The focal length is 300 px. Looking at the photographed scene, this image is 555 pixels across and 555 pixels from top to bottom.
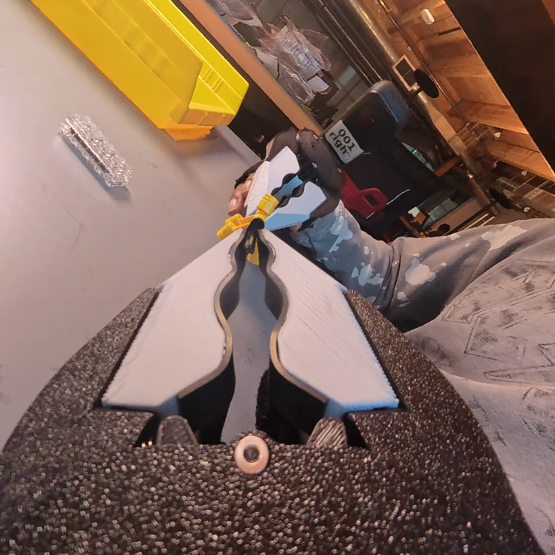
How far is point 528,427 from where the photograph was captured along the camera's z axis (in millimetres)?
226

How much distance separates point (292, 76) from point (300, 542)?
788 mm

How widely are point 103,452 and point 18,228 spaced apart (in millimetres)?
172

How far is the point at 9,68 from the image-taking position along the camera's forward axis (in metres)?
0.237

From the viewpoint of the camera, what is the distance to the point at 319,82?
70.5 cm

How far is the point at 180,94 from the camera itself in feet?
1.144

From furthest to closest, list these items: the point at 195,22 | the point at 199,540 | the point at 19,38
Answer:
the point at 195,22 → the point at 19,38 → the point at 199,540

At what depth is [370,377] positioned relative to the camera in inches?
2.86

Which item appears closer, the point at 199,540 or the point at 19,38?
the point at 199,540

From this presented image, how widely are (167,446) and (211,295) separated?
4.4cm

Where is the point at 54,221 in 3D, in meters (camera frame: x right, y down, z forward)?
(-0.146, -0.037, 0.184)

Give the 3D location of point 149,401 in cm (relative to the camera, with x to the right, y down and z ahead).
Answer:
(-2.8, 2.6, 6.4)

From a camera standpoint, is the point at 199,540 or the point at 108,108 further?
the point at 108,108

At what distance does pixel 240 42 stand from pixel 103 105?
41.2 cm

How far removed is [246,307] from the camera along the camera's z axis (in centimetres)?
28.8

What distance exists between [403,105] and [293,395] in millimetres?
281

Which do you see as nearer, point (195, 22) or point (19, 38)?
point (19, 38)

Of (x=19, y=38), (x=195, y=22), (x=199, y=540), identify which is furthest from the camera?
(x=195, y=22)

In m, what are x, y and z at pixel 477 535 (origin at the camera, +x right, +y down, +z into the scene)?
(0.029, 0.037, 0.047)

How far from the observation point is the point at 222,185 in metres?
0.432

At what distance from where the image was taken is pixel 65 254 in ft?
0.577

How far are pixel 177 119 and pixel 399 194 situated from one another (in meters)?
1.242

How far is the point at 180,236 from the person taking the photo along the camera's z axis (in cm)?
27.8
